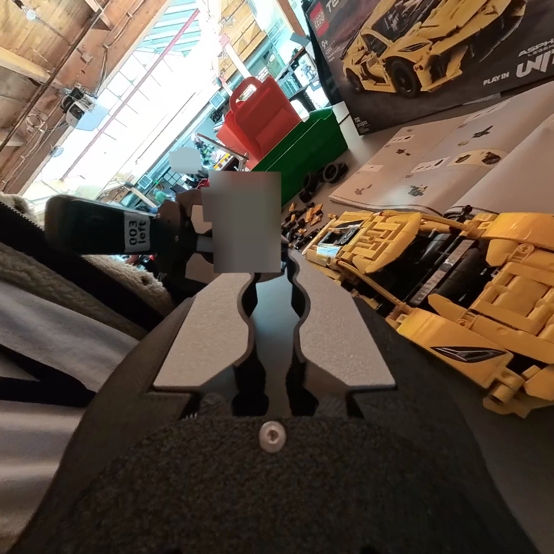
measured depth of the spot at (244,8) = 467.0cm
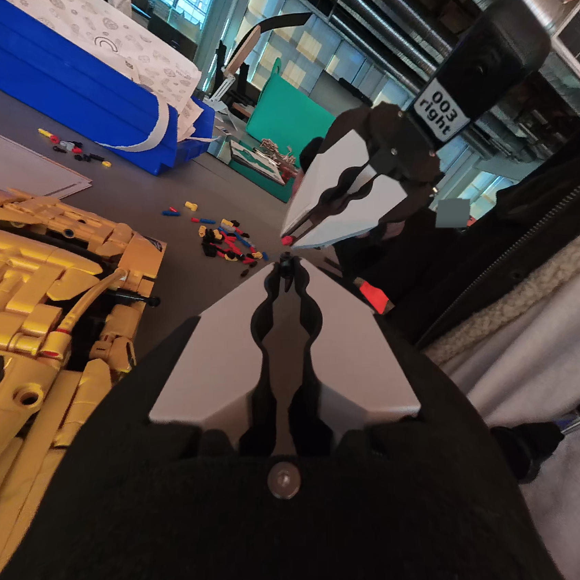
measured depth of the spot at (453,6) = 374.9cm
